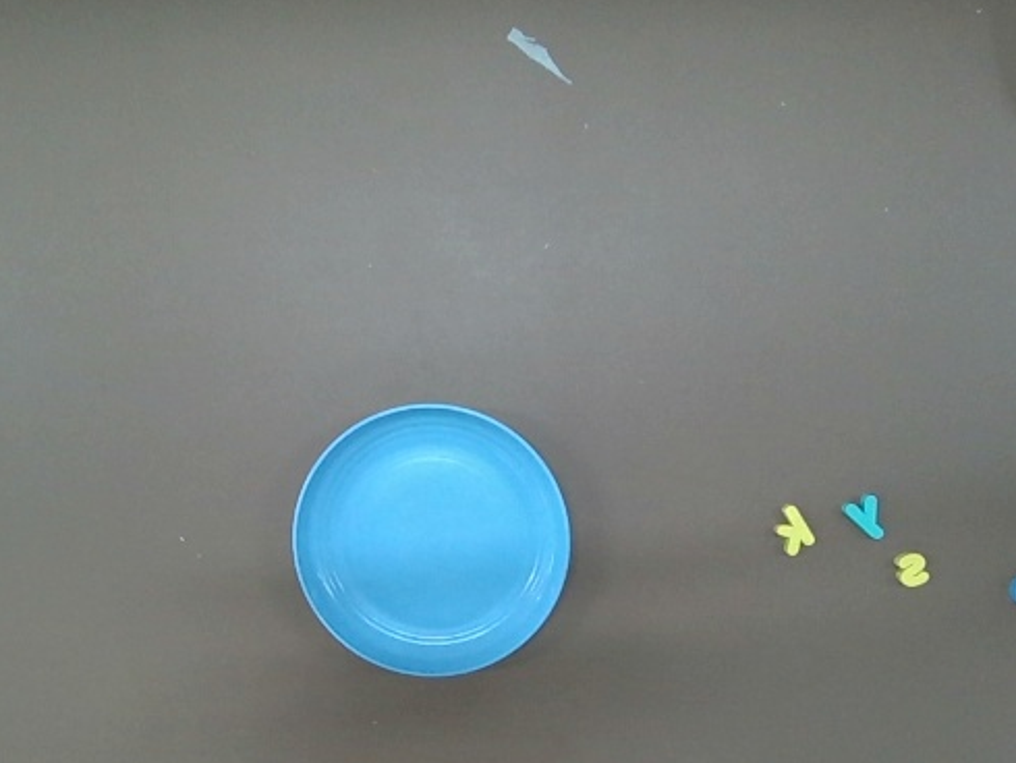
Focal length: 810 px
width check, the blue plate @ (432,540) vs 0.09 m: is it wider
yep

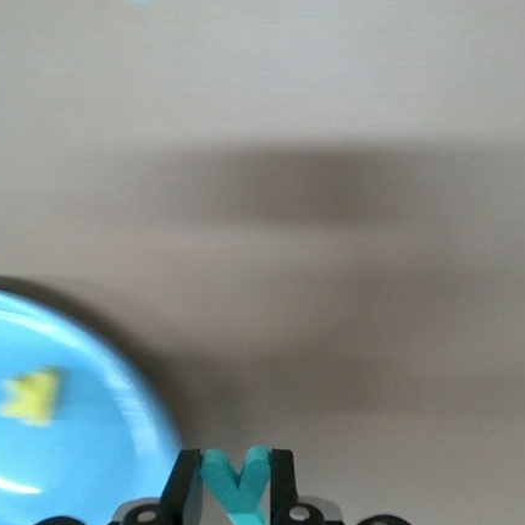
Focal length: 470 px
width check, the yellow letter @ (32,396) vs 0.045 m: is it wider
nope

